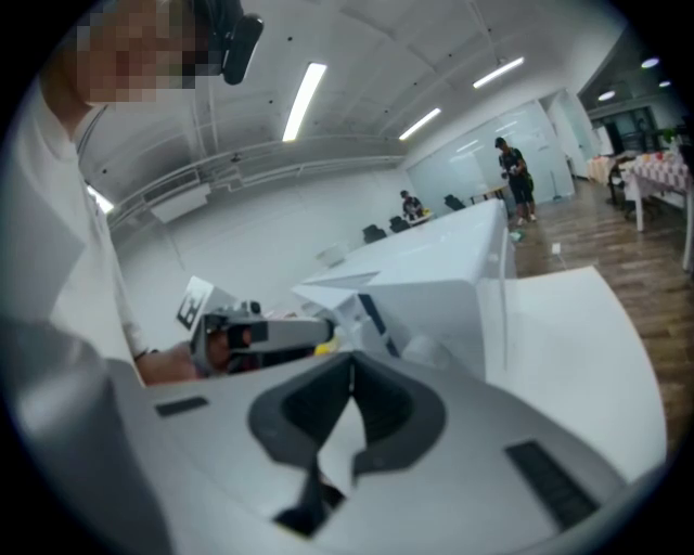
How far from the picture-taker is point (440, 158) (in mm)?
3847

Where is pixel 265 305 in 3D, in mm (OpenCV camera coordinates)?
(-1550, 593, 2706)

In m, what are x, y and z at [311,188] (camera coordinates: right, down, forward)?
(-0.890, -1.903, 3.387)

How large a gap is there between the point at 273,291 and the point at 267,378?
3.09 metres

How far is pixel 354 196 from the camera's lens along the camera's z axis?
3924 mm

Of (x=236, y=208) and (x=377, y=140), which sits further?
(x=377, y=140)

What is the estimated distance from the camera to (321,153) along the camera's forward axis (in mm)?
3299

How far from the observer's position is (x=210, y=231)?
2.33 metres

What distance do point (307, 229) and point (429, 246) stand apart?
3339mm

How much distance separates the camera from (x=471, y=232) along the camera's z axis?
0.471ft

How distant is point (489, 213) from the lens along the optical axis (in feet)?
0.56

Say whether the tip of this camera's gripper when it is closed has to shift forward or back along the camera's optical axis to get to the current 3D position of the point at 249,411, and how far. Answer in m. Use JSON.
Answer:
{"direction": "back", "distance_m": 0.069}

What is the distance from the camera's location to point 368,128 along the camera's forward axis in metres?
3.74

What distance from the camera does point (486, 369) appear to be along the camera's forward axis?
0.09 metres

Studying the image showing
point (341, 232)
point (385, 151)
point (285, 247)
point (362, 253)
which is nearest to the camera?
point (362, 253)

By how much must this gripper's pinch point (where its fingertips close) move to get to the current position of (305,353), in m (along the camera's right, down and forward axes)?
(-0.046, 0.041, 0.065)

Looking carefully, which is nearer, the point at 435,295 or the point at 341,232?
the point at 435,295

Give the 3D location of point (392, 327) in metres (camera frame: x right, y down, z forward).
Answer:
(0.041, 0.057, 0.158)

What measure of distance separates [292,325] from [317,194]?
3823 mm

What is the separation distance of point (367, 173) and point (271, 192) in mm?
2747

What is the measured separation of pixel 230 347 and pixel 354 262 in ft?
0.82

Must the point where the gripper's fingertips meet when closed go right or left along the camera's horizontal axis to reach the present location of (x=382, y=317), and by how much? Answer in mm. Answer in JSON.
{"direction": "right", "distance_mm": 39}

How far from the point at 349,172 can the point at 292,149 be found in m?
1.64

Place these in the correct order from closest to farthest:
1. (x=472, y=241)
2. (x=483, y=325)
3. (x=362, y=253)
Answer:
(x=483, y=325) < (x=472, y=241) < (x=362, y=253)

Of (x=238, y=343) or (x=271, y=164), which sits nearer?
(x=238, y=343)

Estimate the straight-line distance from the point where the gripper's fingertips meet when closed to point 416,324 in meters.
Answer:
0.07

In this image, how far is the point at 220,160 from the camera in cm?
201.3
